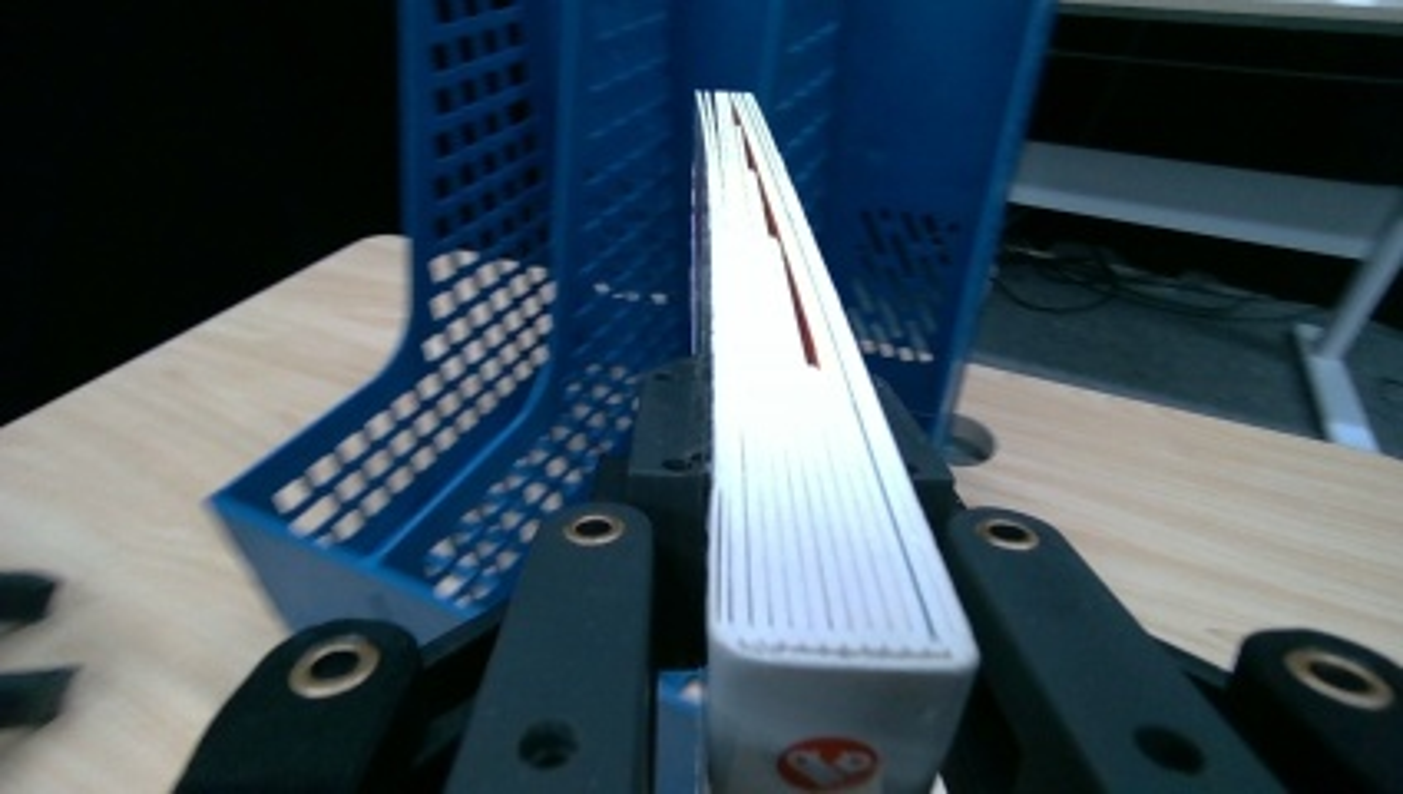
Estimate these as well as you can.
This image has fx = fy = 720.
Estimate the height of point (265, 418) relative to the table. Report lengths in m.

~0.000 metres

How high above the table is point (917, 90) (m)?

~0.194 metres

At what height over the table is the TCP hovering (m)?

~0.210 metres

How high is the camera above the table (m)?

~0.285 metres

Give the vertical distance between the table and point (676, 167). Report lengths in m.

~0.149 metres

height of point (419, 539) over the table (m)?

~0.079 metres

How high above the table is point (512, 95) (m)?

~0.184 metres

